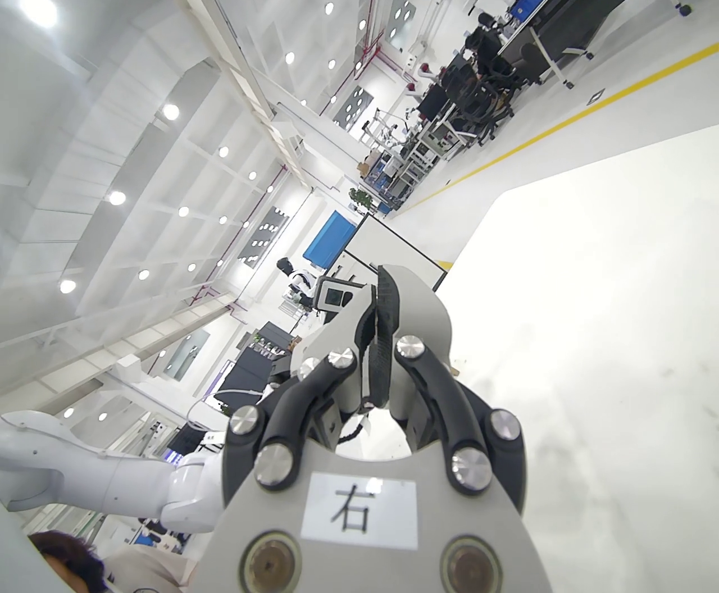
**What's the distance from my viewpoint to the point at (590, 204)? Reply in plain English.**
Roughly 32.6cm from the viewpoint.

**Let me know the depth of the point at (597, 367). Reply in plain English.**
21.6cm.

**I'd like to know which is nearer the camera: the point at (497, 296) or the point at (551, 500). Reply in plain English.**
Going with the point at (551, 500).

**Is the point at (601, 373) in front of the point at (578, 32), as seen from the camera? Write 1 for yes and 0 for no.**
1

